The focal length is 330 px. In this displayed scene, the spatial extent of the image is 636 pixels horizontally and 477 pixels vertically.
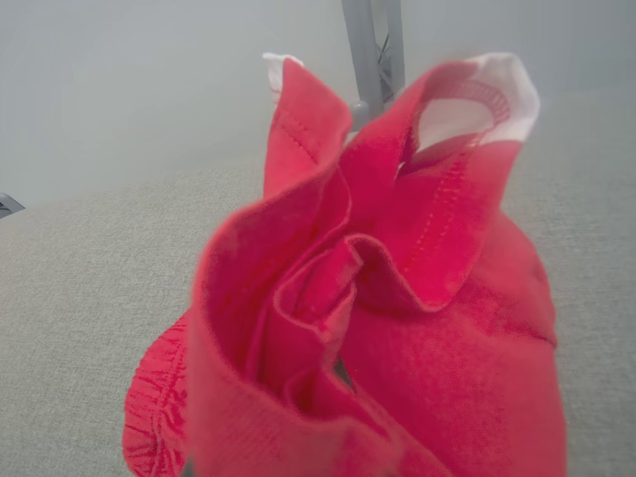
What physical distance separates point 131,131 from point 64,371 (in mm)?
527

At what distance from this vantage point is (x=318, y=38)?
45.2 centimetres

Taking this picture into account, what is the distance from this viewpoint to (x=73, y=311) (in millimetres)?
230

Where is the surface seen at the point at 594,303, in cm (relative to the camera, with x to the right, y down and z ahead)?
(12.0, 2.8, 15.3)

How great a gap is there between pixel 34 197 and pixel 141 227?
2.519 feet

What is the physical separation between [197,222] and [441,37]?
41.2cm

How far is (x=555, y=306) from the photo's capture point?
15.5 cm

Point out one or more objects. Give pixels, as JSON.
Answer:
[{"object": "red shorts", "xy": [388, 298]}]

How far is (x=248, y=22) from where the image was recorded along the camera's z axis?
0.44m

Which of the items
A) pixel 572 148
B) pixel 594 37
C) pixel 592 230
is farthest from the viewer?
pixel 594 37

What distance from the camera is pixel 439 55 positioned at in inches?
18.44

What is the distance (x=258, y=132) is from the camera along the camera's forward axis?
0.58 m

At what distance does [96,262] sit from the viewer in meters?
0.26

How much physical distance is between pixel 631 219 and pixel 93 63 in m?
0.66

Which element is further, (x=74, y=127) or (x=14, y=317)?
(x=74, y=127)

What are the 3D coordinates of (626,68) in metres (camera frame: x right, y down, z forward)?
(0.411, -0.227, 0.458)

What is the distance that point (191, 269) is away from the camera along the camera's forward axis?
22.5 cm

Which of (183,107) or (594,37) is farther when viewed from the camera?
(183,107)
